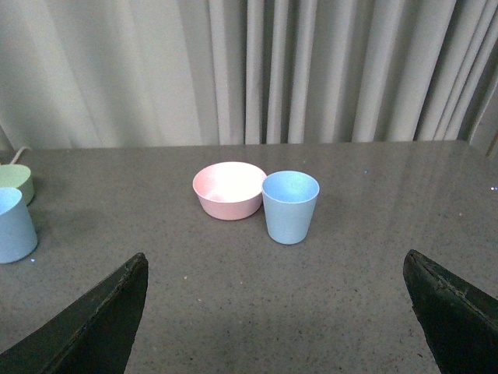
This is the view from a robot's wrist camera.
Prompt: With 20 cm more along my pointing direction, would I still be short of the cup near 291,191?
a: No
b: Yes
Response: b: Yes

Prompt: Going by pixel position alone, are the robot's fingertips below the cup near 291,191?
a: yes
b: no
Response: a: yes

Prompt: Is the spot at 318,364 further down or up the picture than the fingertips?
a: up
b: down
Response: b: down

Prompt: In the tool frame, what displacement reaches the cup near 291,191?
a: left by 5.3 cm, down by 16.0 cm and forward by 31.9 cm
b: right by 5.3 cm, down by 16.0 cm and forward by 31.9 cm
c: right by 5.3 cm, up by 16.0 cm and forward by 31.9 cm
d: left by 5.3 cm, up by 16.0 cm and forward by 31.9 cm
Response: b: right by 5.3 cm, down by 16.0 cm and forward by 31.9 cm

